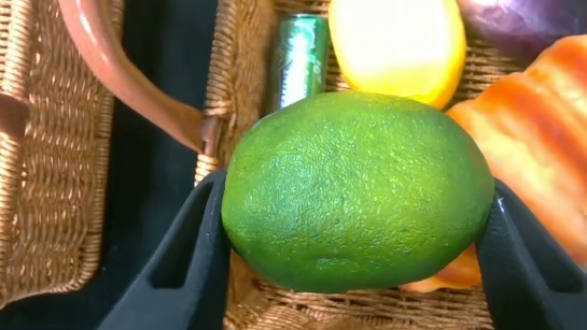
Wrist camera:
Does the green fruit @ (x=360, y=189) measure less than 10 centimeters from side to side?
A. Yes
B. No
A
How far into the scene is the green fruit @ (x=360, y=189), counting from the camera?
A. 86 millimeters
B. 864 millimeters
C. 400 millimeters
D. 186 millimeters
A
